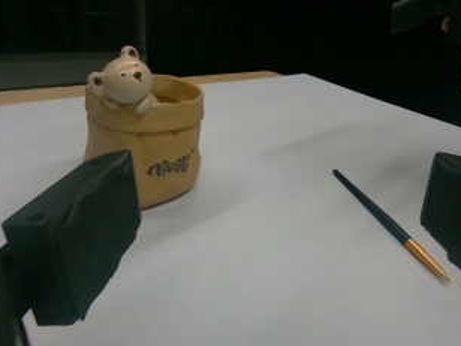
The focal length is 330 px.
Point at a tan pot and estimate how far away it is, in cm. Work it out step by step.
Location: (159, 134)
Edge pixels: (89, 140), (198, 142)
Apparent size = √((198 − 89)² + (142 − 140)²) = 109 px
Real size ≈ 7.2 cm
Depth = focal length × real size / apparent size = 330 × 7.2 / 109 = 21.8 cm
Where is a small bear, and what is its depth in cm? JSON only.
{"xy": [123, 83], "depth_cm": 17.7}
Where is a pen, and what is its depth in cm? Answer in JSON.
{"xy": [389, 223], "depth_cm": 26.4}
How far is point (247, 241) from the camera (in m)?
0.223
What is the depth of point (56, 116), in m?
0.339
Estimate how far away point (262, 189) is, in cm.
28.6
